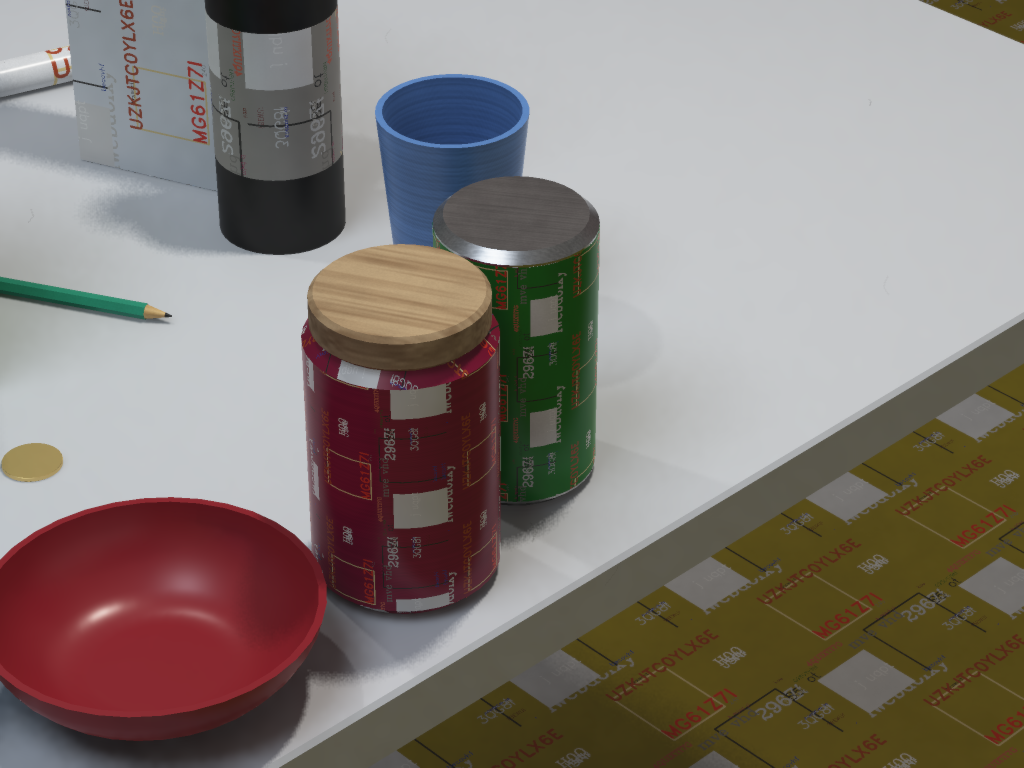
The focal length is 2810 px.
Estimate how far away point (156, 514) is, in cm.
109.4
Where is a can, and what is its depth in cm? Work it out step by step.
Pixel: (536, 323)
Edge pixels: (516, 176), (516, 505)
Size in the image = 505 - 176 = 329 px
Physical size ~ 13.4 cm
Distance from the camera = focal length * physical size / size in the image = 2810 * 13.4 / 329 = 114.4 cm
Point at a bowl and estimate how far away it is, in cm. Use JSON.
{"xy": [156, 616], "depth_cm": 108.5}
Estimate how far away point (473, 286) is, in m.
1.048
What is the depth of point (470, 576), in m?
1.088
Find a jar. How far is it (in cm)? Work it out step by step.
Pixel: (403, 427)
Edge pixels: (399, 244), (402, 613)
Size in the image = sqrt((402 - 399)**2 + (613 - 244)**2) = 369 px
Physical size ~ 14.2 cm
Distance from the camera = focal length * physical size / size in the image = 2810 * 14.2 / 369 = 108.1 cm
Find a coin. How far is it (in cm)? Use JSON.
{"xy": [32, 462], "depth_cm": 117.2}
